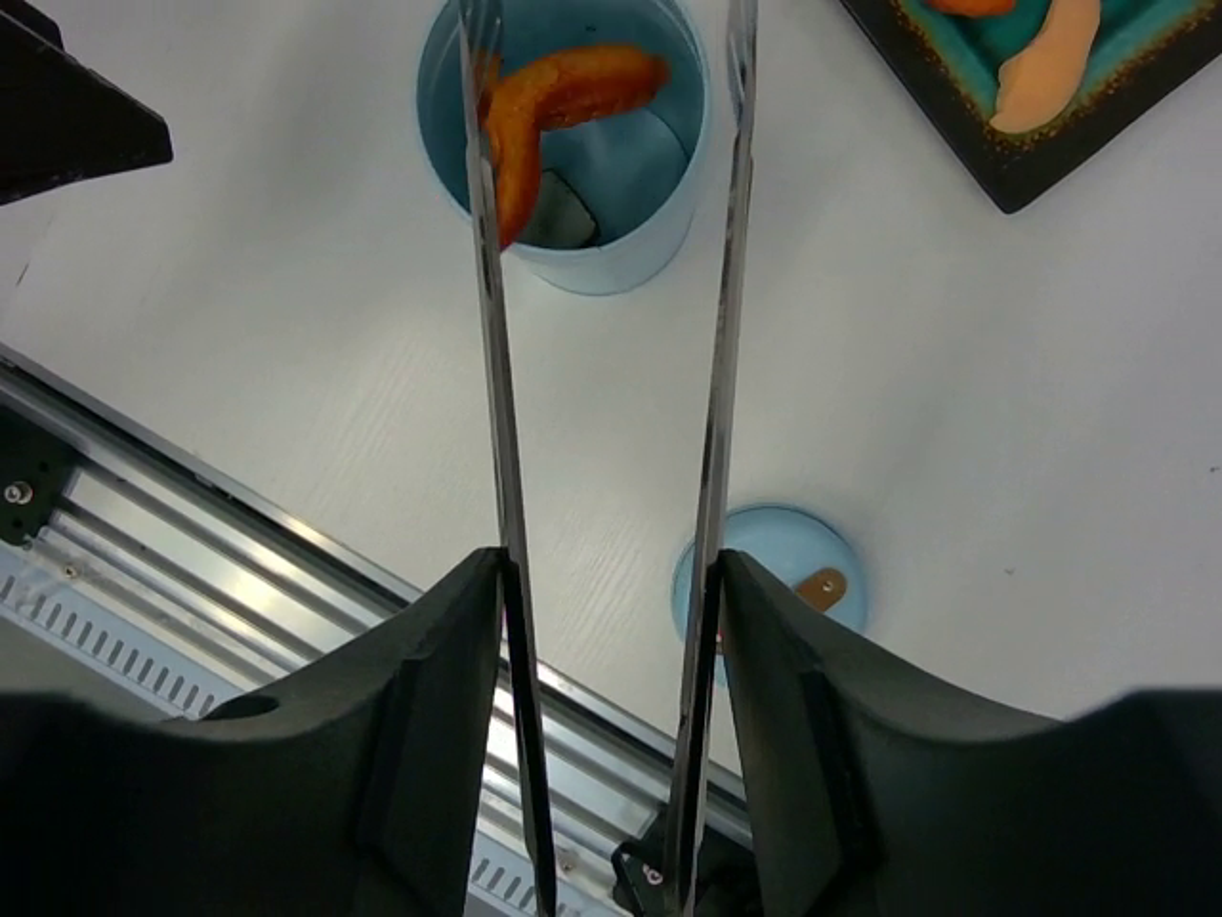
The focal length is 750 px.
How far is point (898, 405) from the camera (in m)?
0.414
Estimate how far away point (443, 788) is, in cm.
9.9
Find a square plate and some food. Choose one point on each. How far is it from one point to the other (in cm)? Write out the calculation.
Square plate: pixel (1152, 42), depth ≈ 36.7 cm
Food: pixel (1041, 77), depth ≈ 36.6 cm
Difference across the image ≈ 5.8 cm
Depth difference = 36.7 − 36.6 = 0.1 cm
Total distance = √(difference across the image² + depth difference²) = √(5.8² + 0.1²) = 5.8 cm
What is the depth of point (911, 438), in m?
0.416
